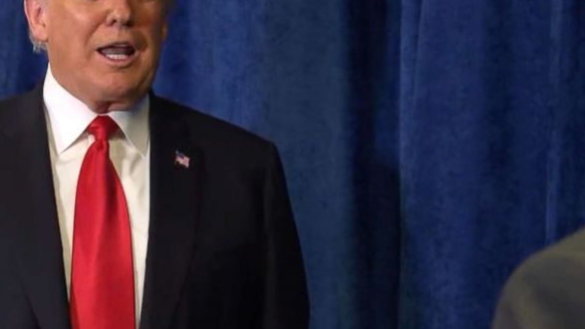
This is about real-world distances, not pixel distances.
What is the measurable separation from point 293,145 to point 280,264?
1.48 feet

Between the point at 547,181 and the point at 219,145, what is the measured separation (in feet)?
2.04

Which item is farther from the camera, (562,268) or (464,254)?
(464,254)

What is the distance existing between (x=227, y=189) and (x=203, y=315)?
232 mm

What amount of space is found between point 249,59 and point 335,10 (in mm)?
229

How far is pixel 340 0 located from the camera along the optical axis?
7.71 feet

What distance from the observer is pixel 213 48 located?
253 centimetres

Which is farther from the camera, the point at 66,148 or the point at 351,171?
the point at 351,171

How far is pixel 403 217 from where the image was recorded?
2313mm

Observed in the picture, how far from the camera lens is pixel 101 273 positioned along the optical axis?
1.88 metres

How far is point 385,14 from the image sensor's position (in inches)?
93.4

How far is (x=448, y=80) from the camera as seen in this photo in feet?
7.30

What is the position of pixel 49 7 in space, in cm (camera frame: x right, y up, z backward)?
(-44, 28, -206)

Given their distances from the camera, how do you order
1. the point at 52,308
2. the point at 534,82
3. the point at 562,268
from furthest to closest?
the point at 534,82
the point at 52,308
the point at 562,268

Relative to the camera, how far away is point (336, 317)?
237 cm

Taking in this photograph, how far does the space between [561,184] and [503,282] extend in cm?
23

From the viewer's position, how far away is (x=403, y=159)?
90.4 inches

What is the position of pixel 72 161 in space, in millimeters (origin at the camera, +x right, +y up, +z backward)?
(-380, 4, -1982)

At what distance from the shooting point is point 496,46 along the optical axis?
2.21 m

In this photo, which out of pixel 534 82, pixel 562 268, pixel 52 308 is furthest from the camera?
pixel 534 82

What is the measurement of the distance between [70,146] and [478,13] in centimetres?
81

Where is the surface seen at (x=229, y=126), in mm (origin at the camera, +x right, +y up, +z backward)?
(-116, 69, -2111)

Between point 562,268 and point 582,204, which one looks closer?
point 562,268
